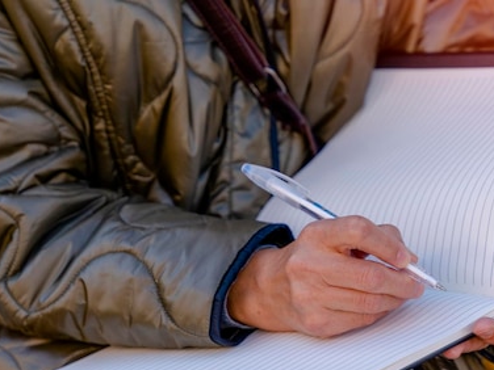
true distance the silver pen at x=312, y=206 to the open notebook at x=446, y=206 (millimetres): 98
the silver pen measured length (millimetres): 138
